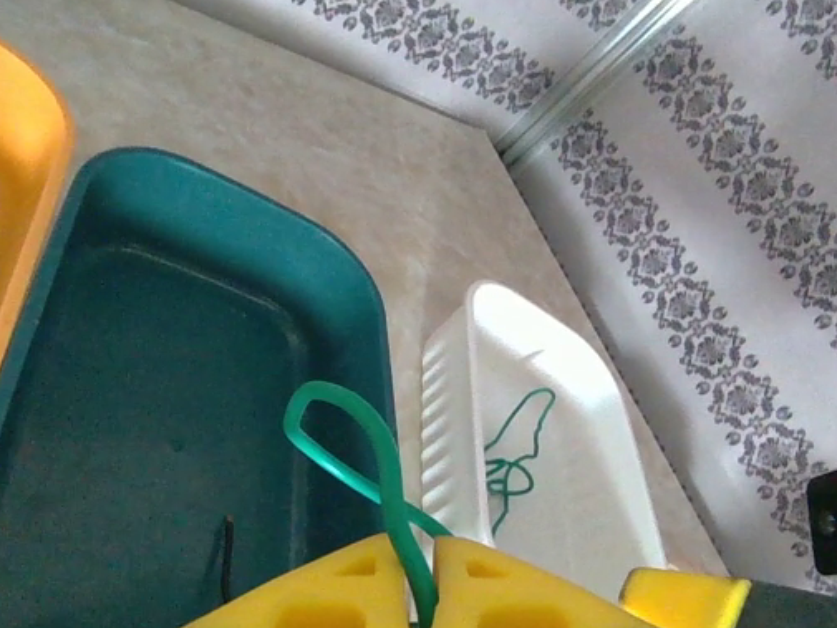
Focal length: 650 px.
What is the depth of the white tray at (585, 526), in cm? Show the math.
Real size ≈ 19.8 cm
Opposite edges: (422, 361), (662, 547)
Apparent size = sqrt((662 - 422)^2 + (547 - 361)^2) = 304 px
Depth = focal length * real size / apparent size = 650 * 19.8 / 304 = 42.3 cm
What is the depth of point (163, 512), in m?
0.283
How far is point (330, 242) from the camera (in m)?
0.364
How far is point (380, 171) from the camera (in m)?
0.585
